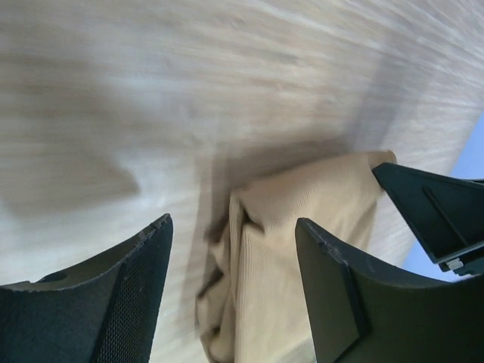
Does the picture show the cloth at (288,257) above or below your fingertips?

Below.

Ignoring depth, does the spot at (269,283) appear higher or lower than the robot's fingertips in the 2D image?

Lower.

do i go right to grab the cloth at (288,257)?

Yep.

